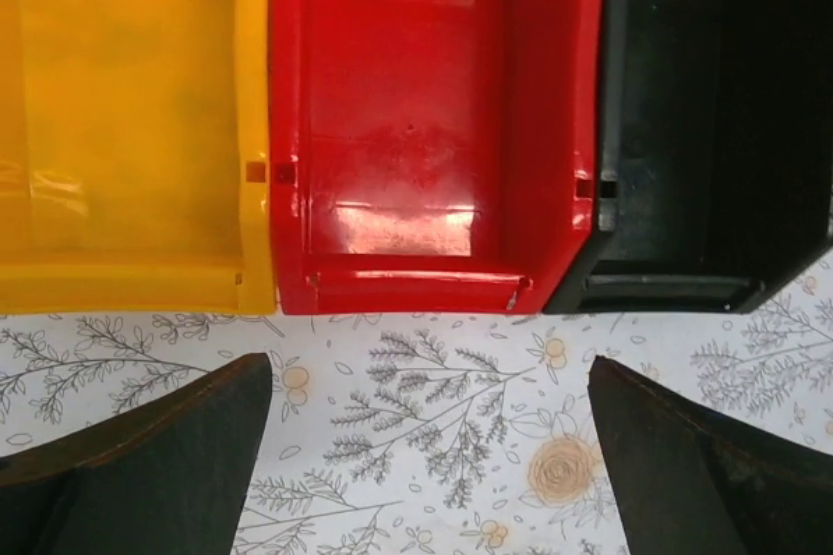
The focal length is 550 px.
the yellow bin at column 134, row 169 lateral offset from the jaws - left 13.7 cm
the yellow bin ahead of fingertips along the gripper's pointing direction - 12.3 cm
